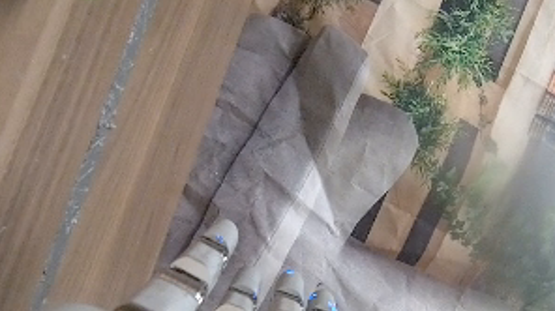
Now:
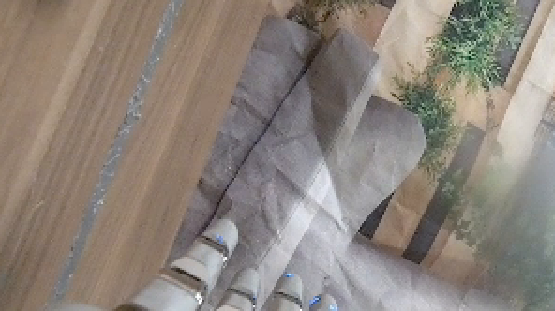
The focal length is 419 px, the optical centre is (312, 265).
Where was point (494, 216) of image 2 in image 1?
[489, 215]
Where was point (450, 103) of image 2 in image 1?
[443, 100]
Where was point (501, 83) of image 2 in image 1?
[493, 78]
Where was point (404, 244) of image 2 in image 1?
[398, 246]
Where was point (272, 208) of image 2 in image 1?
[261, 214]
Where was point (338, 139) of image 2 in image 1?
[328, 140]
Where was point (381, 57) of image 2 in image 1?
[370, 54]
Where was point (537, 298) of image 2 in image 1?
[534, 297]
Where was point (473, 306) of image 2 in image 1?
[470, 307]
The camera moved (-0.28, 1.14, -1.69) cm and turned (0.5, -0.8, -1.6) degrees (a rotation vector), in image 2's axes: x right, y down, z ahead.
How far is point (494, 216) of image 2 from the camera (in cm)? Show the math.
In image 1: (489, 215)
Lens distortion: small
Without the rotation = (489, 215) rotated by (-0.5, 0.8, 1.6) degrees = (497, 223)
Disparity in y = 223 - 216 = 7 px, too small to triangulate
Estimated depth ≈ 56.6 cm
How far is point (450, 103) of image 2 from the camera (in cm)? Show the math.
In image 1: (443, 100)
Lens distortion: small, but non-square pixels can throw off triangulation
Estimated depth ≈ 56.2 cm
